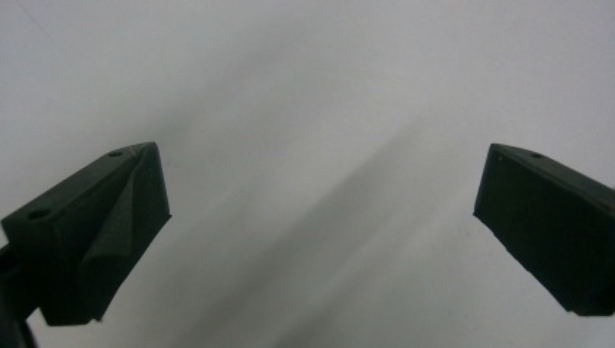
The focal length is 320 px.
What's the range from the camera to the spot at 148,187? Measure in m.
About 0.080 m from the camera.

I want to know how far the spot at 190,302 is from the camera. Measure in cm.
I'd estimate 11.9 cm.

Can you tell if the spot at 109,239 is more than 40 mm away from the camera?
Yes

